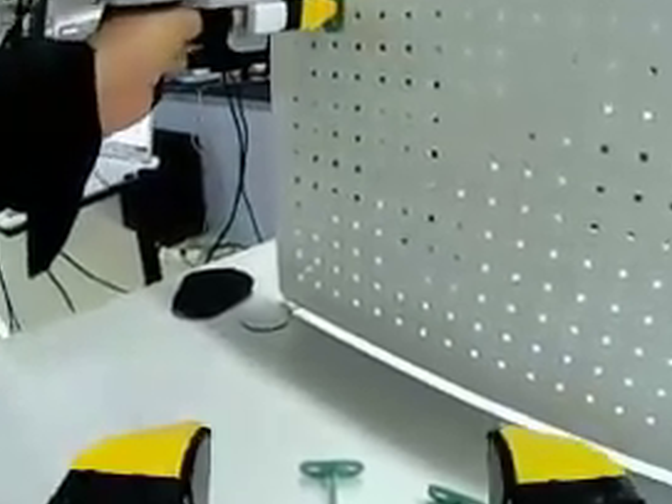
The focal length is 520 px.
Question: As seen in the photo, which lies farther from the camera: the point at 474,418 or the dark mouse located at 212,291?
Answer: The dark mouse located at 212,291

Question: how about the white table located at 137,368, is it farther than 33 inches from the camera
Write 1 for yes and 0 for no.
Answer: 0

Question: Estimate, in the real 3D scene, the distance from the white table located at 137,368 to the dark mouse located at 212,291.
Answer: Roughly 5.9 inches

Question: The point at 63,388 is how far from the camera?
Answer: Roughly 16.9 inches

Question: Is the point at 142,376 or is the point at 606,276 the farther one from the camera?
Answer: The point at 142,376

Question: Looking at this photo, what's the depth of the point at 140,463?
Answer: Roughly 3.6 inches

